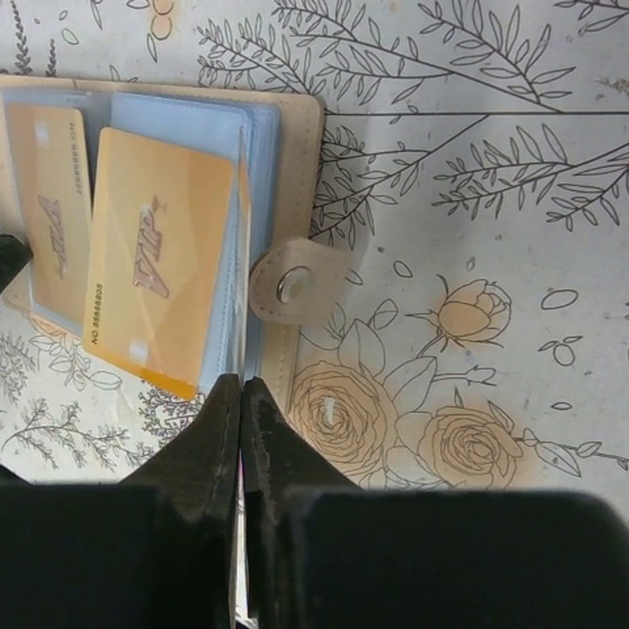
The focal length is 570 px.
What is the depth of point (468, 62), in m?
0.136
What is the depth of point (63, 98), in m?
0.206
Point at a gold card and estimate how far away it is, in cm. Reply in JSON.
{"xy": [165, 184], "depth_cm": 18.4}
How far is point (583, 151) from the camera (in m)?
0.127
